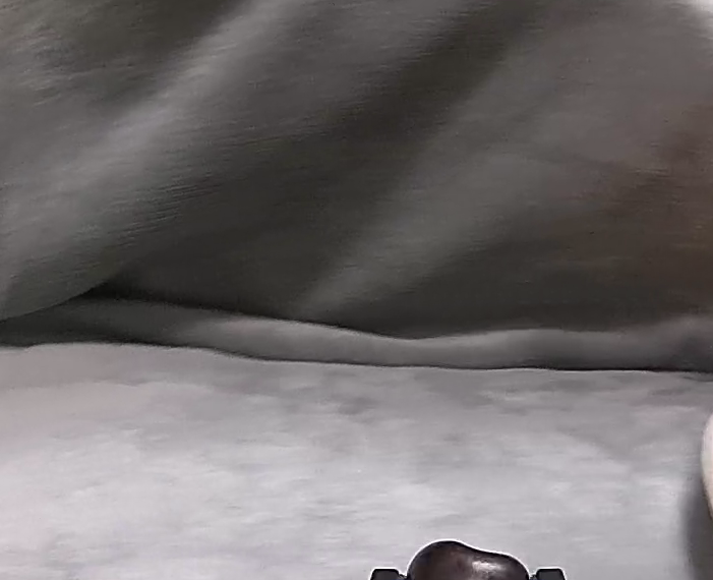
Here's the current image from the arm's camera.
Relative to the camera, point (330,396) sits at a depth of 0.242 metres.
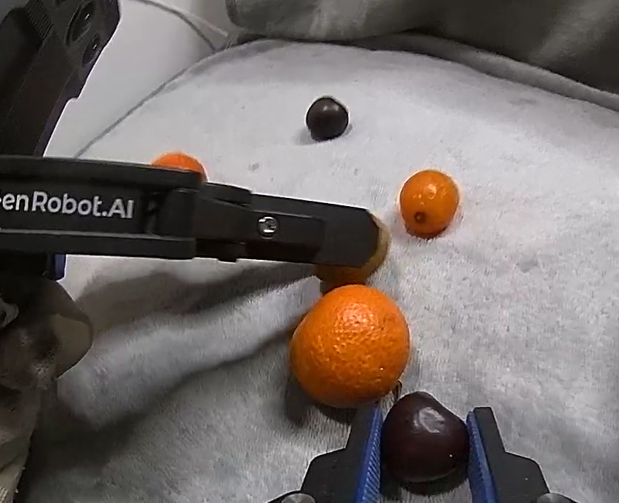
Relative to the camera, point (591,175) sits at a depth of 0.172 metres.
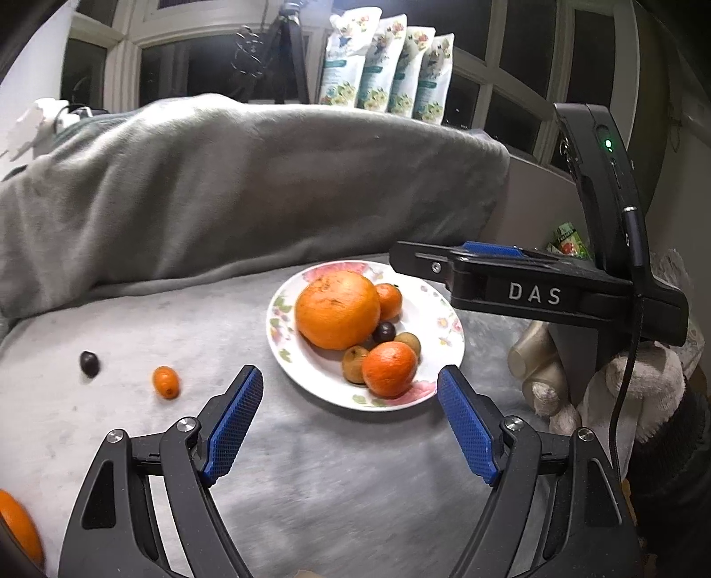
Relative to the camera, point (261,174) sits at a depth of 0.253 metres.
